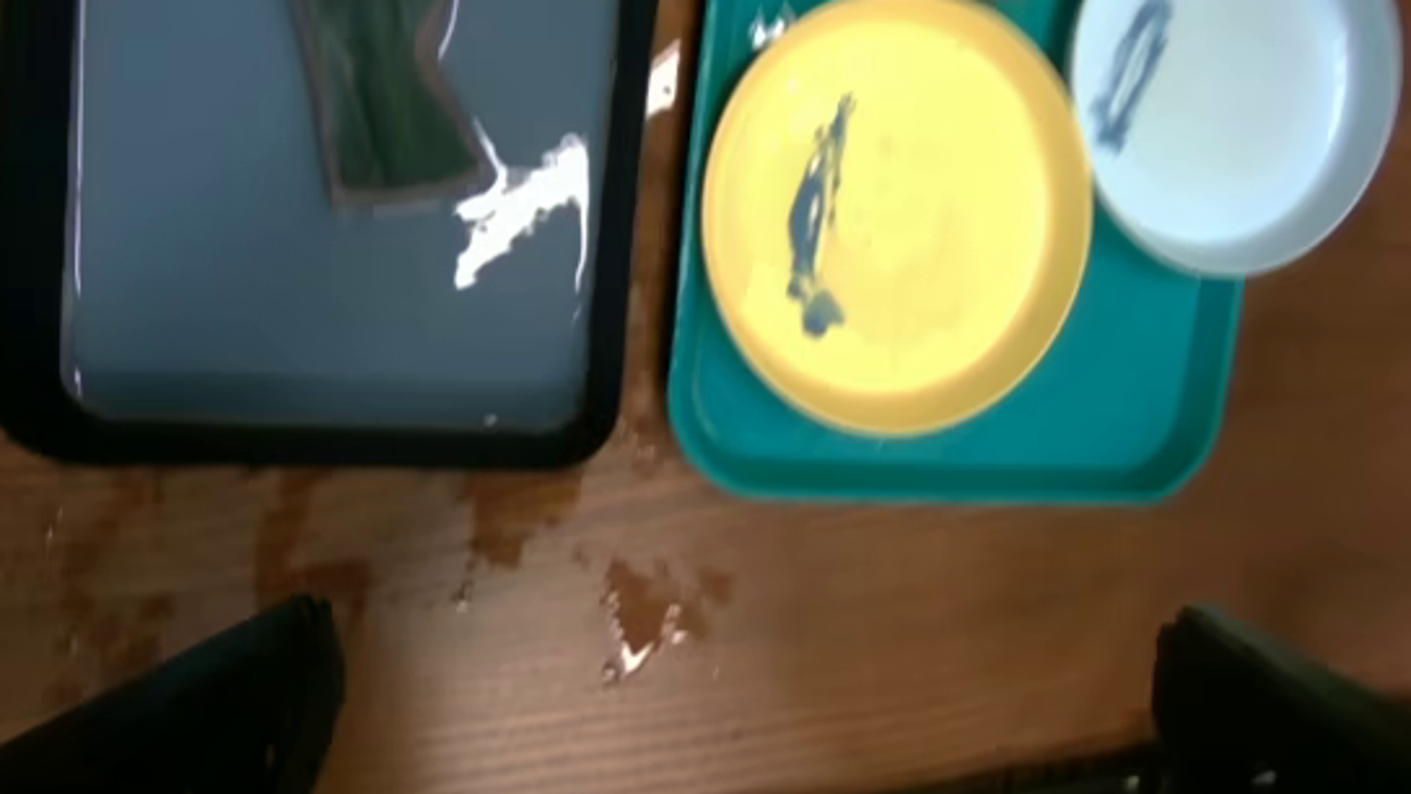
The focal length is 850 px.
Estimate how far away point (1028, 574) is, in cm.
42.8
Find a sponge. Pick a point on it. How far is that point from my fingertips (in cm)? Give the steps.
Where the fingertips would meet: at (741, 641), depth ≈ 9.5 cm
Sponge: at (379, 60), depth ≈ 29.0 cm
Forward = object depth − fingertip depth = 29.0 − 9.5 = 19.5 cm
Right of the fingertips ≈ -12.7 cm
Down from the fingertips ≈ -13.1 cm
Straight-line distance = √(forward² + right² + down²) = √(19.5² + (-12.7)² + (-13.1)²) = 26.7 cm
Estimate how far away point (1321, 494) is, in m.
0.495
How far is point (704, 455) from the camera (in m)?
0.350
